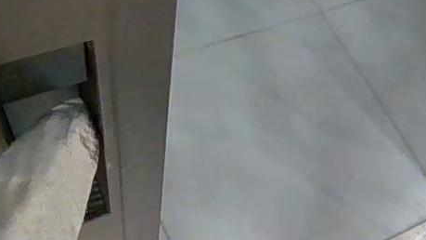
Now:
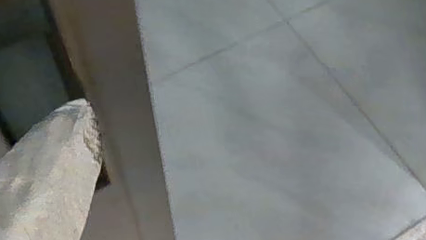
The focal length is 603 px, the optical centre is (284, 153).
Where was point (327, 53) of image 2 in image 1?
[356, 49]
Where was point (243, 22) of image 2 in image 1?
[280, 7]
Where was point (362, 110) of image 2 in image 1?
[384, 107]
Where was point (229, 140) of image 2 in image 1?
[256, 118]
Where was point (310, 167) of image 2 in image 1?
[330, 154]
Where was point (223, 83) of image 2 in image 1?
[255, 62]
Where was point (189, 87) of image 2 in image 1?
[223, 61]
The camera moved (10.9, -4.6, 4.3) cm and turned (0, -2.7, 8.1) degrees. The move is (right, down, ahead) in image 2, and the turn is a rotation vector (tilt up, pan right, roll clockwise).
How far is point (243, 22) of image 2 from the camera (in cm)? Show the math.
Match in image 1: (280, 7)
Lens distortion: small
With the camera's turn undone = (280, 7) rotated by (0, 2.7, -8.1) degrees = (288, 7)
Shift in x = 288 − 243 = 45 px
Pixels from centre = 288 − 284 = 4 px
Depth = (focal length × move right − pixels from centre × move ahead) / shift = (603 × 10.9 − 4 × 4.3) / 45 = (6572.7 − 17.2) / 45 = 6555.5 / 45 = 145.7 cm
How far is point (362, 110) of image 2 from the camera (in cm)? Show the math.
Match in image 1: (384, 107)
Lens distortion: small
With the camera's turn undone = (384, 107) rotated by (0, 2.7, -8.1) degrees = (406, 91)
Shift in x = 406 − 362 = 44 px
Pixels from centre = 406 − 284 = 122 px
Depth = (focal length × move right − pixels from centre × move ahead) / shift = (603 × 10.9 − 122 × 4.3) / 44 = (6572.7 − 524.6) / 44 = 6048.1 / 44 = 137.5 cm
